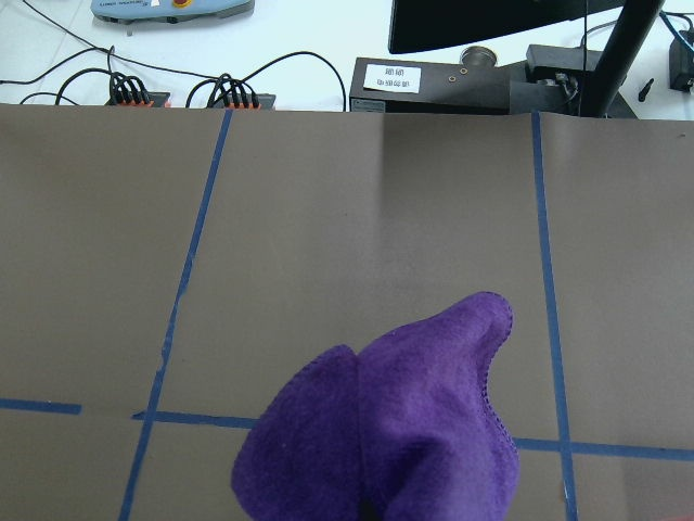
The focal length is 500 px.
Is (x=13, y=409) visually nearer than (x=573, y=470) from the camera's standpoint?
No

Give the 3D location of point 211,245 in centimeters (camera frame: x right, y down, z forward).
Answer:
(-15.8, -1.5, 58.3)

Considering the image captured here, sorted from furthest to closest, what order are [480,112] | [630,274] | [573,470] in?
1. [480,112]
2. [630,274]
3. [573,470]

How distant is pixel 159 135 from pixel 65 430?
1.228 feet

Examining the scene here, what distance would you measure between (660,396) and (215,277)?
1.550ft

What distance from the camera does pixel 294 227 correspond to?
588mm

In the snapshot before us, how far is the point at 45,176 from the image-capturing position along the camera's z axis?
2.106 feet

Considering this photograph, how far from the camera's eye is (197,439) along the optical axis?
487 millimetres

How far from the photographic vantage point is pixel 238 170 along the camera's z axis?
0.629 m

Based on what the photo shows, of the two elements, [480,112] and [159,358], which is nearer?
[159,358]

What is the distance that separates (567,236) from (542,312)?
10.0 cm

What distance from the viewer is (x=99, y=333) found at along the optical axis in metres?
0.541

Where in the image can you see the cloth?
(401,434)

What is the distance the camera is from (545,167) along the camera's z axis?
0.607m

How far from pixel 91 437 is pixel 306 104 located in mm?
553

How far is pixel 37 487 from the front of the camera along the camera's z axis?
0.474 metres

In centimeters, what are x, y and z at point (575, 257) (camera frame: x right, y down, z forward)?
(25.0, -0.1, 55.2)

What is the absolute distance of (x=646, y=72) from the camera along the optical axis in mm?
798
